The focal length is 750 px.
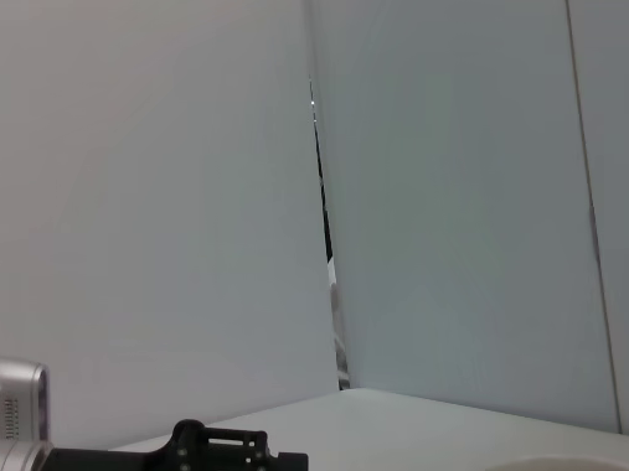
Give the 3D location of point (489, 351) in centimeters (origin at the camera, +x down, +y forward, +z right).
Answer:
(12.1, 77.7, 18.2)

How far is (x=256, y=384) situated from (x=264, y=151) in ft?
0.938

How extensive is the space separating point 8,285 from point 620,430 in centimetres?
60.2

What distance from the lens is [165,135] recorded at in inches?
34.51

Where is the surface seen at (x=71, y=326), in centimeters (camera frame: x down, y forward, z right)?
(9.5, 81.1, -25.4)

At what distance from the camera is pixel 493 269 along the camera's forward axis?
0.762m

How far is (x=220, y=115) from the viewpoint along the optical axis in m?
0.913

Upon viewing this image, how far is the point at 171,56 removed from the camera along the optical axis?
0.886m

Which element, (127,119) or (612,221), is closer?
(612,221)

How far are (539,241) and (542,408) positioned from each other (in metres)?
0.163

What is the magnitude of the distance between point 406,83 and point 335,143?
0.154m

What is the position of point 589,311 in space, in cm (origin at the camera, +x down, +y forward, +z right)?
(6.9, 66.8, 24.7)

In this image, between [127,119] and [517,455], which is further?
[127,119]

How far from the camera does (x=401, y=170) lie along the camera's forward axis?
867mm

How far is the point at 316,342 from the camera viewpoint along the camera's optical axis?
3.155 feet

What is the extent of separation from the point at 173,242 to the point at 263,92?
0.736 feet

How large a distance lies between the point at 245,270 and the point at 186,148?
162mm

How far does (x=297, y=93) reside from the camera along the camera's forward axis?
3.190 ft

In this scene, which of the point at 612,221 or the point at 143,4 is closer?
the point at 612,221

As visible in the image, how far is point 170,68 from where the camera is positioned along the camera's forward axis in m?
0.884

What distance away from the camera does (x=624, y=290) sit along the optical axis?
63.5 cm
